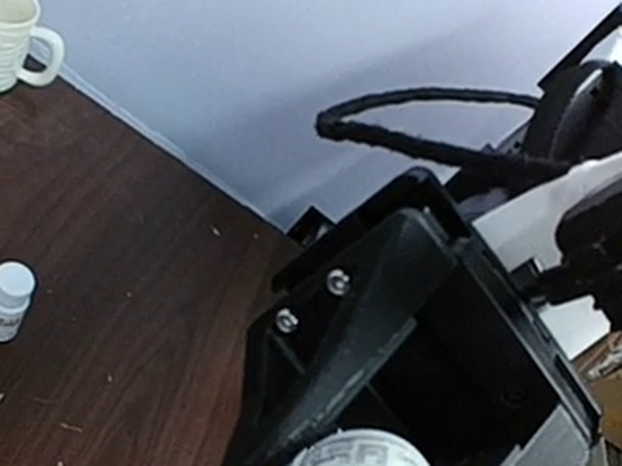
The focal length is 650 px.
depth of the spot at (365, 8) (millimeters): 645
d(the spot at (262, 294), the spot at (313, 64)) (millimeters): 254
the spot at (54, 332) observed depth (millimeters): 474
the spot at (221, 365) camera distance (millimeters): 555
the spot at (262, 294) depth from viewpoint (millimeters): 646
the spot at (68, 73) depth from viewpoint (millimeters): 732
